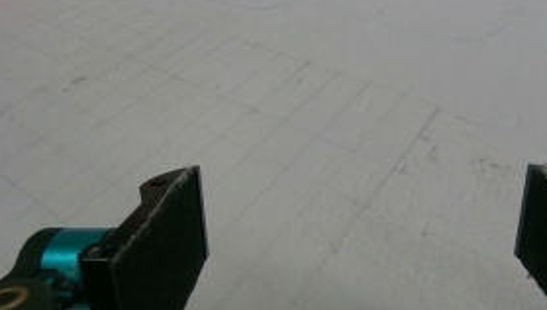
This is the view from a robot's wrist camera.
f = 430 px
Of the two, pixel <110, 159> and pixel <263, 248>, the one nearest the camera is pixel <263, 248>.
Of the two, pixel <267, 177> and pixel <418, 44>, the one nearest the camera is pixel <267, 177>.
Of the two, pixel <104, 144> and pixel <498, 299>, the one nearest the camera is pixel <498, 299>.
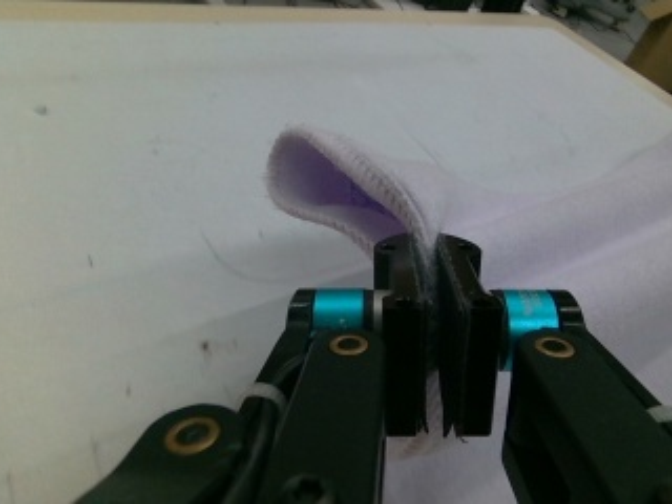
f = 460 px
Of the two, pixel <572, 57> and pixel <280, 313>, the one nearest the camera is pixel <280, 313>.
